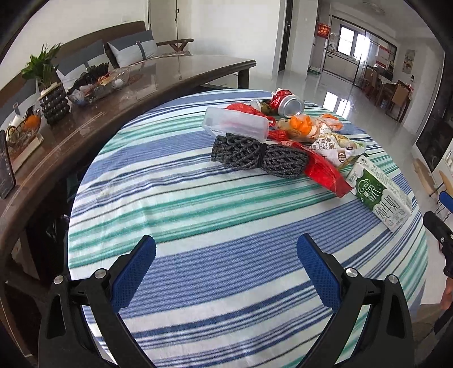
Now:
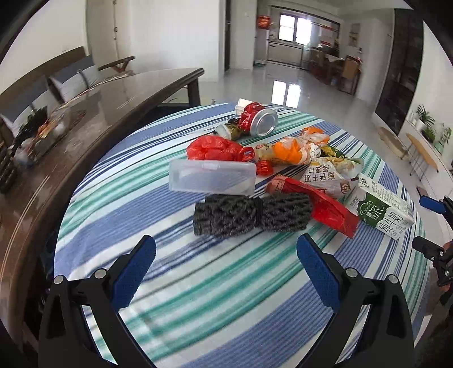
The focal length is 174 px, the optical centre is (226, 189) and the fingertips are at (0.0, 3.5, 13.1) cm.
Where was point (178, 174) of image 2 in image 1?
[210, 121]
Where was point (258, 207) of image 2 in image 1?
[262, 147]
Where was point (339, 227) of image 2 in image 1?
[330, 186]
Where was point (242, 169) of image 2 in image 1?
[257, 122]
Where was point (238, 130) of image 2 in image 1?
[268, 107]
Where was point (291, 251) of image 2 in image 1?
[284, 195]
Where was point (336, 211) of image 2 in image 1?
[330, 172]
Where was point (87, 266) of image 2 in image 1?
[117, 171]
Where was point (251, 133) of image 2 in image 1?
[279, 112]
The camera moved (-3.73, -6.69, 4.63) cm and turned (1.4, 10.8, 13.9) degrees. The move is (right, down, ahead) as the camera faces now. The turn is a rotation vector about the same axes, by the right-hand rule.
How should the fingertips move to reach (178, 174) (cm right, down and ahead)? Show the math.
Match in image 1: (210, 121)
Lens distortion: too large to triangulate
Depth by eye: about 17.7 cm
Right of the camera = (x - centre x) * depth / focal length = (178 - 226) * 17.7 / 174 = -4.9 cm
Down from the camera = (y - centre y) * depth / focal length = (174 - 189) * 17.7 / 174 = -1.5 cm
From the fingertips = (right, down, depth) - fingertips = (-4.9, -1.5, 17.7) - (0.0, 3.5, 13.1) = (-4.9, -5.0, 4.6) cm
Between the fingers? no
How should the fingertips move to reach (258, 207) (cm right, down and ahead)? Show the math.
Match in image 1: (262, 147)
Lens distortion: small
With the camera's turn undone = (262, 147) rotated by (-1.4, -10.8, -13.9) degrees = (219, 149)
Parallax in y = 149 - 207 = -58 px
Pixels from centre = 149 - 189 = -40 px
Depth = (focal length * move down - pixels from centre * move ahead) / parallax = (174 * (-6.69) - (-40) * 4.63) / (-58) = (-1164.06 - (-185.2)) / (-58) = -978.86 / (-58) = 16.9 cm
Right of the camera = (x - centre x) * depth / focal length = (258 - 226) * 16.9 / 174 = 3.1 cm
Down from the camera = (y - centre y) * depth / focal length = (207 - 189) * 16.9 / 174 = 1.7 cm
From the fingertips = (right, down, depth) - fingertips = (3.1, 1.7, 16.9) - (0.0, 3.5, 13.1) = (3.1, -1.8, 3.8) cm
Between the fingers? no
